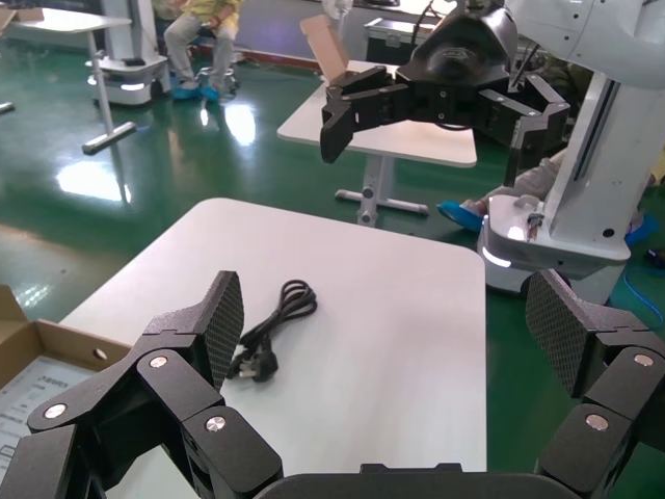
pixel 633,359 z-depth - 99 mm
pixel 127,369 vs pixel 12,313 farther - Pixel 12,313
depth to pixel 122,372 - 105 mm
